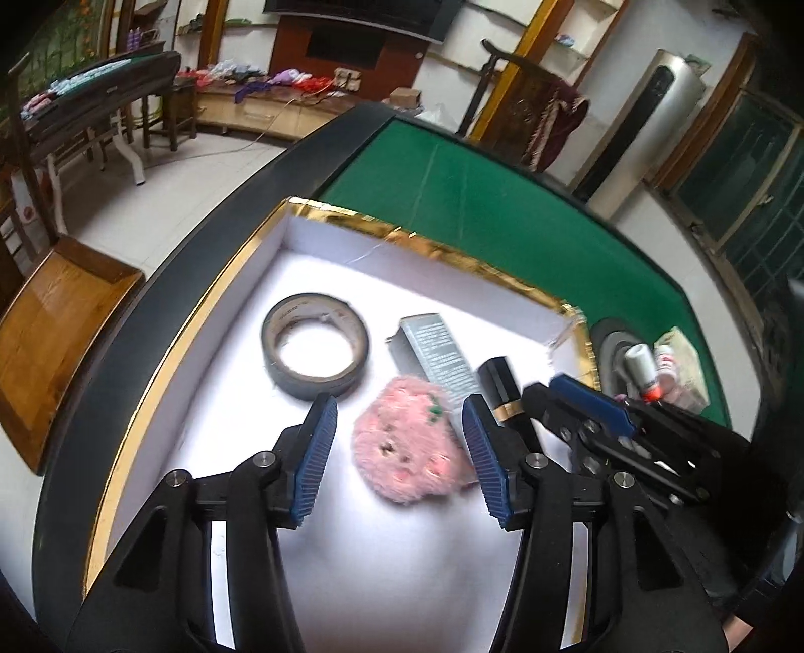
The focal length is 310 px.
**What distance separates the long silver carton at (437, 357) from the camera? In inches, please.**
6.2 in

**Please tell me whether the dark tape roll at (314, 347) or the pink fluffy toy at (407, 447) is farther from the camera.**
the dark tape roll

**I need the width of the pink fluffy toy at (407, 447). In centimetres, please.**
4.6 cm

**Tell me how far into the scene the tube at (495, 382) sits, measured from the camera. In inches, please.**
6.9 in

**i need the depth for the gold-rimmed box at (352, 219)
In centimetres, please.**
18.7 cm

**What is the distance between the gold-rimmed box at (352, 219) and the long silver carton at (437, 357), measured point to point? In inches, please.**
4.0 in

